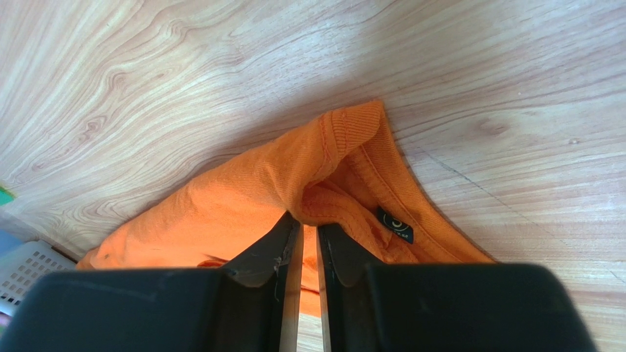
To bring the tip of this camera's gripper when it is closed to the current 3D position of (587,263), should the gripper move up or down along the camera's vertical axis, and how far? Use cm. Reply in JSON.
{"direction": "down", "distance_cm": 2.2}

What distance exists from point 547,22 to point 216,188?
0.487 feet

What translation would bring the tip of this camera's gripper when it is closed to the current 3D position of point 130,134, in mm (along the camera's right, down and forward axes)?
(-110, -42, 45)

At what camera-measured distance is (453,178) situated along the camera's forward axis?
13.0 cm

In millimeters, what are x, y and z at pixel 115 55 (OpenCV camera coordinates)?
(-92, -57, 149)

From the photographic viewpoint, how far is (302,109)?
0.434ft

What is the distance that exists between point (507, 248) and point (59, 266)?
26.43 inches

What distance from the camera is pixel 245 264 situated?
3.13 inches

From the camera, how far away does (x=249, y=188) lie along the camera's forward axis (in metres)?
0.155

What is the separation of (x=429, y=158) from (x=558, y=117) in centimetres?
4.3

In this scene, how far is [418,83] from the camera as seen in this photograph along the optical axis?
0.107 meters

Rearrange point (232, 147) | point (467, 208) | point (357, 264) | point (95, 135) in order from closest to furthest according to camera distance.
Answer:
1. point (357, 264)
2. point (467, 208)
3. point (232, 147)
4. point (95, 135)

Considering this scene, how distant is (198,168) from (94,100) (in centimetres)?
7.0

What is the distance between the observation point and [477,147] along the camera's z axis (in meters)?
0.116

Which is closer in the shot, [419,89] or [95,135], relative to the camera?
[419,89]

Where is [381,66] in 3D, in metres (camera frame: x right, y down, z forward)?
(0.025, -0.037, 0.107)

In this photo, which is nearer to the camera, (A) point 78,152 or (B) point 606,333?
(B) point 606,333

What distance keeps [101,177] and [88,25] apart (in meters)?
0.155

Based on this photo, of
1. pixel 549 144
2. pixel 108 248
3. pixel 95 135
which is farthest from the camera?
pixel 108 248

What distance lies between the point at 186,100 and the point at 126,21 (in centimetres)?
4.0

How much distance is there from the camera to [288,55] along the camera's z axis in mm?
116

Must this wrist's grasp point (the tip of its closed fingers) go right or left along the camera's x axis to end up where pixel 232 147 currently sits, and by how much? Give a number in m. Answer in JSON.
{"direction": "left", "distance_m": 0.040}

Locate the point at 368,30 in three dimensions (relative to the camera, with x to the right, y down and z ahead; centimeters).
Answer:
(1.9, -4.6, 10.0)

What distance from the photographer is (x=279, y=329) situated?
6.8cm

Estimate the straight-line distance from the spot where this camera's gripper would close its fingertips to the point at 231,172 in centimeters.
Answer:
4.3

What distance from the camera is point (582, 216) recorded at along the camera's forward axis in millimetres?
121

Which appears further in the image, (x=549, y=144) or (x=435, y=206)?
(x=435, y=206)
